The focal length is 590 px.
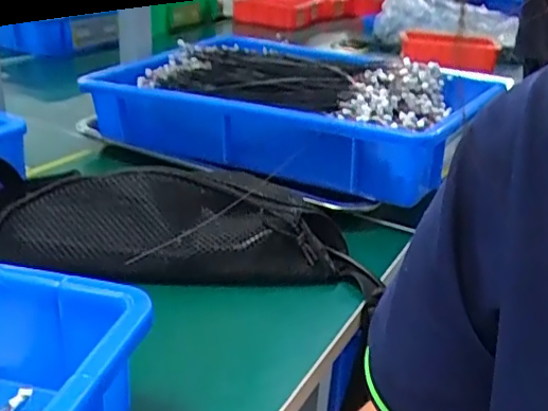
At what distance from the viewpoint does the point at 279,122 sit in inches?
22.31

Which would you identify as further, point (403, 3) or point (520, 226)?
point (403, 3)

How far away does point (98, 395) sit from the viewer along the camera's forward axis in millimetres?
264

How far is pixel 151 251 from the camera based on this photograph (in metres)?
0.457

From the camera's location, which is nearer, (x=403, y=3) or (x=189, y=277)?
(x=189, y=277)

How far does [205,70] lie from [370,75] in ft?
0.783

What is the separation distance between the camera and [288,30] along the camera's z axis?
4.943ft

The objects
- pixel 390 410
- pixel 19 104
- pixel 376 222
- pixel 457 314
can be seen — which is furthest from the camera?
pixel 19 104

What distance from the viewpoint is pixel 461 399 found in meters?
0.295

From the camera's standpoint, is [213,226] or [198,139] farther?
[198,139]

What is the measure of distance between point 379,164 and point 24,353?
315mm

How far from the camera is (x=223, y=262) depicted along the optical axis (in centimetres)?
45.8

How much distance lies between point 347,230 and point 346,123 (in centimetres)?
9.8

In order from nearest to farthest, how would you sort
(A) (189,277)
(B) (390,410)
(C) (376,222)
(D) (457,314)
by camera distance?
(D) (457,314) → (B) (390,410) → (A) (189,277) → (C) (376,222)

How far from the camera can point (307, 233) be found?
1.555 feet

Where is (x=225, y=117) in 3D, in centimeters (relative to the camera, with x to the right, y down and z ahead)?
(-4.9, -8.9, 59.7)

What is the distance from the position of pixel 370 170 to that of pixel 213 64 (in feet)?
1.040

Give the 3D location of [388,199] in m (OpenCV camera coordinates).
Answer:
(0.105, -0.005, 0.539)

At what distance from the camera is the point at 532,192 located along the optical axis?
253 millimetres

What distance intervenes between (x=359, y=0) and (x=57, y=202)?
1.581m

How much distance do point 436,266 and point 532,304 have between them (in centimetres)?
5.5

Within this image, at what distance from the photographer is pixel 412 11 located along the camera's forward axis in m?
1.428

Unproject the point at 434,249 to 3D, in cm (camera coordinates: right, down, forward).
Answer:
(8.2, 2.3, 29.9)
